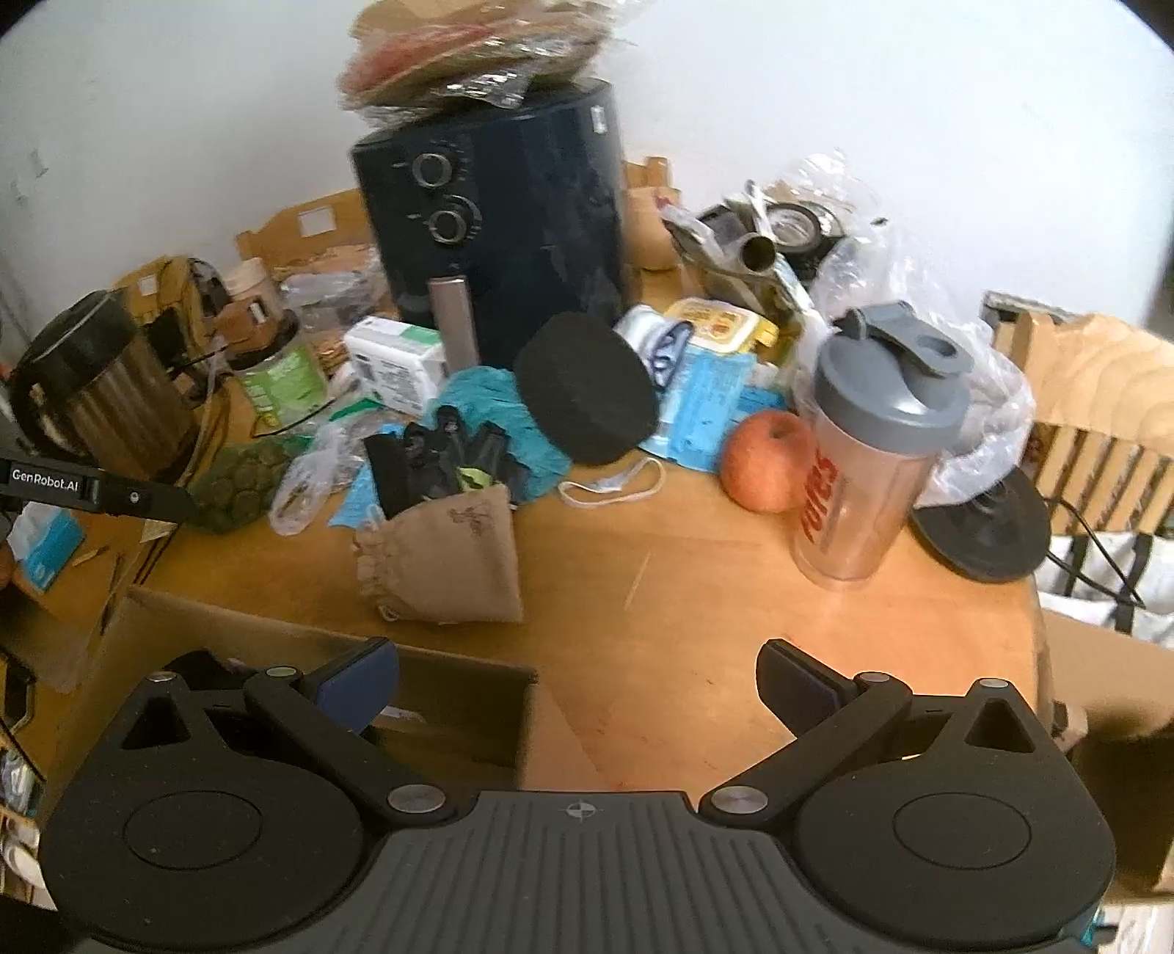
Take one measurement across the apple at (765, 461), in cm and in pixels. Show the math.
True span ≈ 8.0 cm
Opposite edges: (754, 513), (776, 410)
Apparent span = √((776 - 754)² + (513 - 410)²) = 105 px
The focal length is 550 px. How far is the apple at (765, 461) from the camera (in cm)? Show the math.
Distance from the camera = focal length · true span / apparent span = 550 · 8.0 / 105 = 41.9 cm
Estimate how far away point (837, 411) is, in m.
0.260
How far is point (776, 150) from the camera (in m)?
0.619
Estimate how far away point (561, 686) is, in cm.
35.5
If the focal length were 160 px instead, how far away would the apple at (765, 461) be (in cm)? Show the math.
Distance from the camera = focal length · true span / apparent span = 160 · 8.0 / 105 = 12.2 cm
